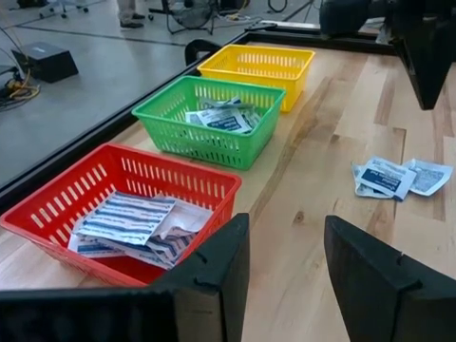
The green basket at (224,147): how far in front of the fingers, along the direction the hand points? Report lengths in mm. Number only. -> 223
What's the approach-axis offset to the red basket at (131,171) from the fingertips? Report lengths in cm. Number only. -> 18.6
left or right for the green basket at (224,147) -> left
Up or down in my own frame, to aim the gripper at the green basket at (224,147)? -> down
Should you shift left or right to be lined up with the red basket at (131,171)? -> left
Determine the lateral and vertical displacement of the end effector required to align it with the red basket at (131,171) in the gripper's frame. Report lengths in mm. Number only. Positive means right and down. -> -138, 45
